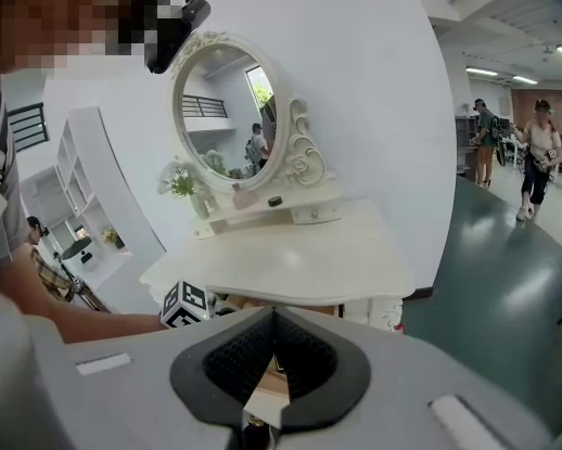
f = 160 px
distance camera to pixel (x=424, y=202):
562 millimeters
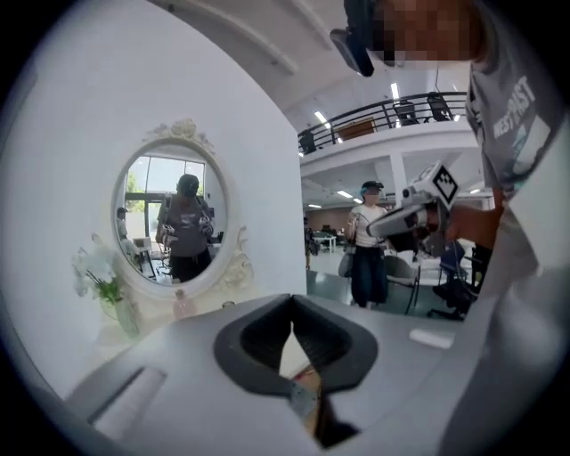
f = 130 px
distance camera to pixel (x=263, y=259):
754 millimeters
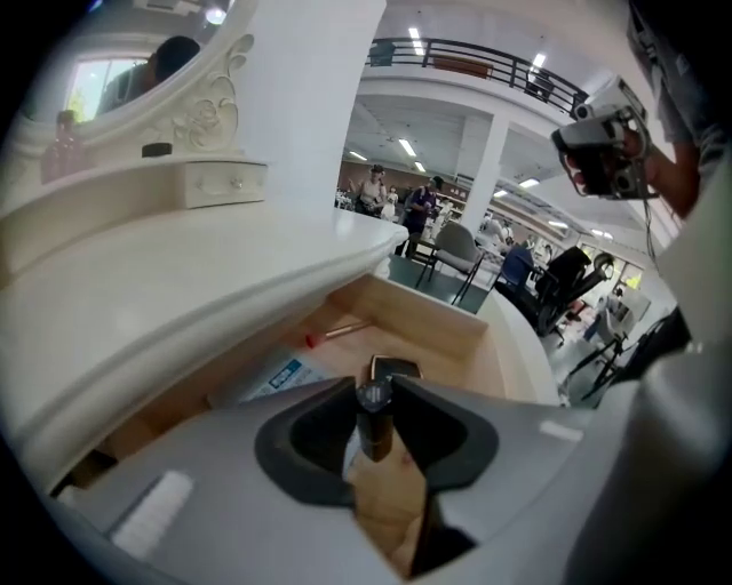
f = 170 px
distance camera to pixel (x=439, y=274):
2513 millimeters
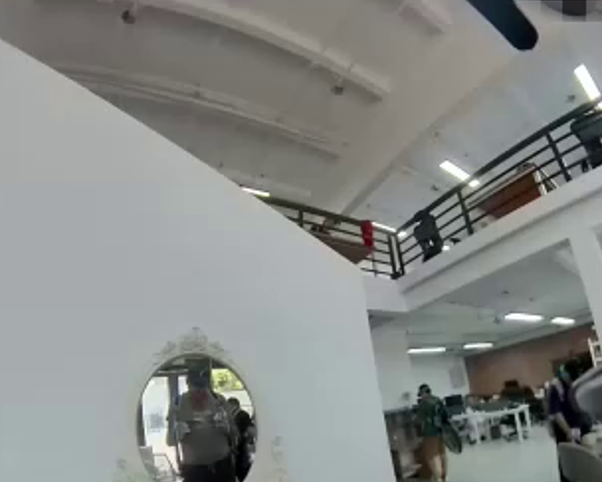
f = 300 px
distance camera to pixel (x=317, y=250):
1766 millimeters
